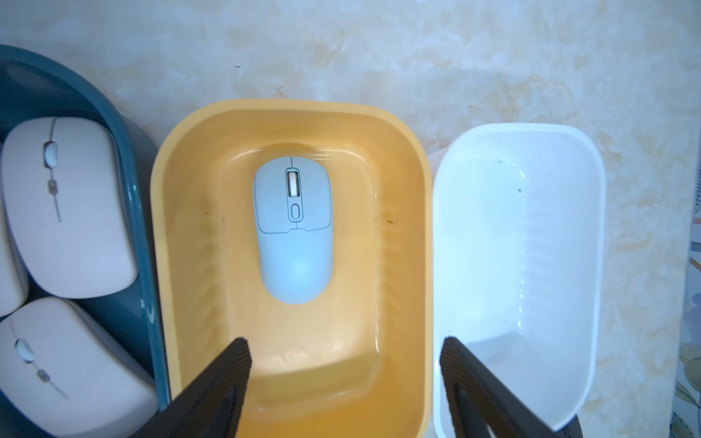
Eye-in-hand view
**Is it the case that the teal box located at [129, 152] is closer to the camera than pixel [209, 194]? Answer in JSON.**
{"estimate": true}

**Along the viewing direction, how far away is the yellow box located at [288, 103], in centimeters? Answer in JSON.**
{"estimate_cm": 13.8}

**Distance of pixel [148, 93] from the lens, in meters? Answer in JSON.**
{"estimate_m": 0.176}

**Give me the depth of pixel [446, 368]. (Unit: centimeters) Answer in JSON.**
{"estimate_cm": 9.2}

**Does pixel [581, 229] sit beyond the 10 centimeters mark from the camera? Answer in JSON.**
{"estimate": true}

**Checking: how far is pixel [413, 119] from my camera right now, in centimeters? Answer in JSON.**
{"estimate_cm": 22.7}

